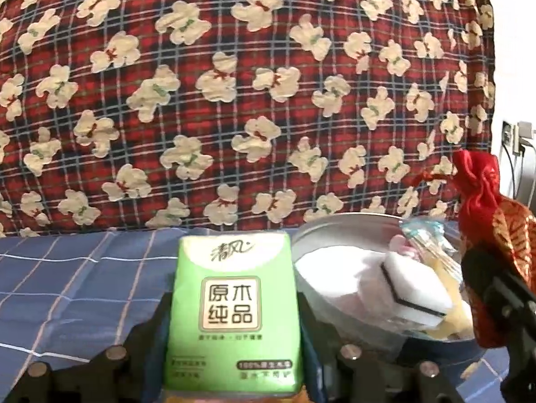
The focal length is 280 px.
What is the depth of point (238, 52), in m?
0.34
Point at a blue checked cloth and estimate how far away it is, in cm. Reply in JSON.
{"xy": [6, 303], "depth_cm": 25.2}
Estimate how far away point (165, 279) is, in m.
0.33
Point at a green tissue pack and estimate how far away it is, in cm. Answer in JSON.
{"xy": [234, 334], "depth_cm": 9.1}
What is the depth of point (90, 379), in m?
0.06
